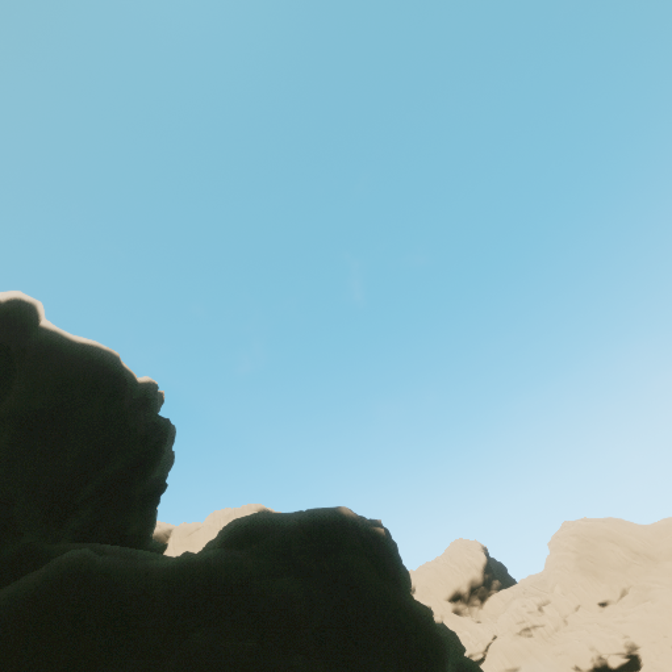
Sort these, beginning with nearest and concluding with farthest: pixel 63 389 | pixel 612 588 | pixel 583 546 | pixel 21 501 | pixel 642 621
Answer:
pixel 21 501
pixel 63 389
pixel 642 621
pixel 612 588
pixel 583 546

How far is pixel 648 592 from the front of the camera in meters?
53.2

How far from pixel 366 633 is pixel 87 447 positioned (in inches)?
900

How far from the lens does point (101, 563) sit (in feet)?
64.7

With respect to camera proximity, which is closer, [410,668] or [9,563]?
[410,668]

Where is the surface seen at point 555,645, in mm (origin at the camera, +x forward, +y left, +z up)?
(55569, -28034, -39564)

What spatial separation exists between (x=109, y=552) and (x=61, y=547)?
251 centimetres

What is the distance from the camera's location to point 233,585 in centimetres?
1886

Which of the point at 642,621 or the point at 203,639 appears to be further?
the point at 642,621

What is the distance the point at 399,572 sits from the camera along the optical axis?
2104 cm

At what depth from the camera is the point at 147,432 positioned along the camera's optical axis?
35.0 meters

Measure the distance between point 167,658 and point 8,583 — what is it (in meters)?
10.2

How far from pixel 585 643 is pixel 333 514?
49337mm

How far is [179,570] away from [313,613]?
7486mm

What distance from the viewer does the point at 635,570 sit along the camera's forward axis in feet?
189

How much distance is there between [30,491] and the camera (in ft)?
84.1

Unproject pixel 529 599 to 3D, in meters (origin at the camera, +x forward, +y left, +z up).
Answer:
(63.27, -28.19, -38.49)

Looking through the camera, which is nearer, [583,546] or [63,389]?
[63,389]

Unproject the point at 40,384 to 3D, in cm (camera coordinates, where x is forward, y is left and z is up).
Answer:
(2954, 2102, -344)

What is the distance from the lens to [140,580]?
19297 millimetres

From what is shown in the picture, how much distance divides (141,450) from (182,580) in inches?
608

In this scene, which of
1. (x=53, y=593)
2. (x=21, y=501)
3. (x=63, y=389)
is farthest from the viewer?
(x=63, y=389)

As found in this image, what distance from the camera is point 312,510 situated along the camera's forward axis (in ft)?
77.9
